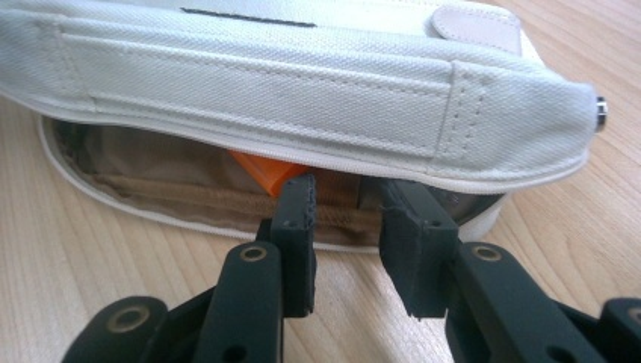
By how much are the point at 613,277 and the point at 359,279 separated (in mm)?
100

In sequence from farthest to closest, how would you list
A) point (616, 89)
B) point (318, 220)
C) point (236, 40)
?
point (616, 89) > point (318, 220) > point (236, 40)

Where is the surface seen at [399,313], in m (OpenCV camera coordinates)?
(0.031, 0.051, 0.126)

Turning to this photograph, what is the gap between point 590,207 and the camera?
0.473ft

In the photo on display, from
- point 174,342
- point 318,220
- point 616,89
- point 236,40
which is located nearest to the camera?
point 174,342

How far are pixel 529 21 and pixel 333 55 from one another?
0.190 meters

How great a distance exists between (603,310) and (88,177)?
176 millimetres

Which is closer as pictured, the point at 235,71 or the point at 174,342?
the point at 174,342

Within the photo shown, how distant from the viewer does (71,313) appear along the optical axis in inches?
5.11

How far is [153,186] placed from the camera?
0.472 ft

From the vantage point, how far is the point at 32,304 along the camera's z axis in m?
0.132

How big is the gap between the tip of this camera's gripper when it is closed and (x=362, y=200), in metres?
0.027

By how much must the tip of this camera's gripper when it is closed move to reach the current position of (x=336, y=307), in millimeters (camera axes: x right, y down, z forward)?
(-2, 41, 15)

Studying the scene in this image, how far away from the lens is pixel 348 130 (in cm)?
9.9

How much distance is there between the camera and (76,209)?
154mm

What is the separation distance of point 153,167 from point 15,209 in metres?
0.071

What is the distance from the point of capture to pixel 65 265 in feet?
0.460

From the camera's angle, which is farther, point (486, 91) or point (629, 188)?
point (629, 188)

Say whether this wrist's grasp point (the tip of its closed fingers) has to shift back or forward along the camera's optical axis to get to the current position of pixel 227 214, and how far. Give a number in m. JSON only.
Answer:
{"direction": "forward", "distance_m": 0.027}

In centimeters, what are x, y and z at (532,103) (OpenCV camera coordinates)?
(5.9, -2.2, 9.0)

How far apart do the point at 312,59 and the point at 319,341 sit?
0.098m

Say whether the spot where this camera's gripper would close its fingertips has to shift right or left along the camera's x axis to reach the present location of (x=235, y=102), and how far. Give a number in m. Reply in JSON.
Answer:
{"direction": "left", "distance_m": 0.035}

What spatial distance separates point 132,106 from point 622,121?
0.225m

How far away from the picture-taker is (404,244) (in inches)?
3.24

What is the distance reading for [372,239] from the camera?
0.436ft

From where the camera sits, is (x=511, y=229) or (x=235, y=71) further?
(x=511, y=229)

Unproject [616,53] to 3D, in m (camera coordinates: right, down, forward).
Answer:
(0.174, -0.075, 0.191)
